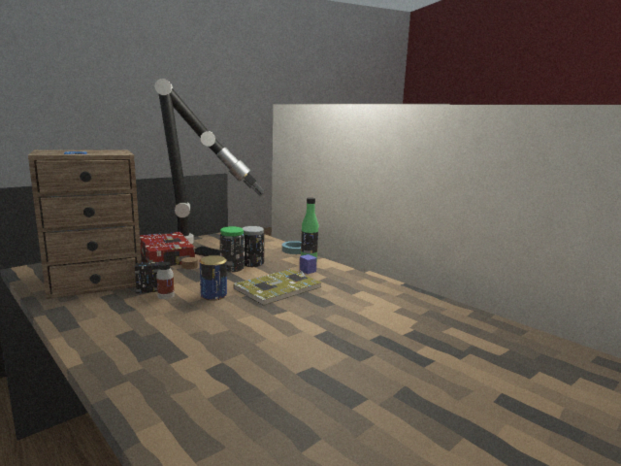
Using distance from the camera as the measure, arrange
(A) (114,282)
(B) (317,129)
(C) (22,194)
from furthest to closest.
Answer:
1. (B) (317,129)
2. (C) (22,194)
3. (A) (114,282)

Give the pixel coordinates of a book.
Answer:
[277, 286]

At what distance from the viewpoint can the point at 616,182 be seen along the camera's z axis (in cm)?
106.6

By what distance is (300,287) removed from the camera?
1278 mm

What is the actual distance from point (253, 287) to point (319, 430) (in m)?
0.600

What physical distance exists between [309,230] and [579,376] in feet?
2.897

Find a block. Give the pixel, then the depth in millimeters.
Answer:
[308, 264], 1430 millimeters

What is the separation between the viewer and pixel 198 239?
5.892ft

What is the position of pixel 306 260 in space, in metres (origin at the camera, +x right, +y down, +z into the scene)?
(-0.014, 0.091, 1.434)

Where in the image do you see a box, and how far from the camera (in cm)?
(166, 248), 146.5 cm

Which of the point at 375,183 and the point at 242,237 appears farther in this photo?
the point at 375,183

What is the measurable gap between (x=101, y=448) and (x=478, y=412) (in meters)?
1.505

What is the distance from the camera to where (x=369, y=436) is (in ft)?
2.325

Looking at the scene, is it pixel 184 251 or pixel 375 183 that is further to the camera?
pixel 375 183

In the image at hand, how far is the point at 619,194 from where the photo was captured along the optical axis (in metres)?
1.065

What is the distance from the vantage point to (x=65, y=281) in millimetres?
1177

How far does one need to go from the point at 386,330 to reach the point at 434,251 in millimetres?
497

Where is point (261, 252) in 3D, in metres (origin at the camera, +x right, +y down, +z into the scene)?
(-0.168, 0.068, 1.485)

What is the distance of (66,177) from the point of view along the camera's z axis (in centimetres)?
111.8

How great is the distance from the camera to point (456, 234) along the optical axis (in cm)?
140.2
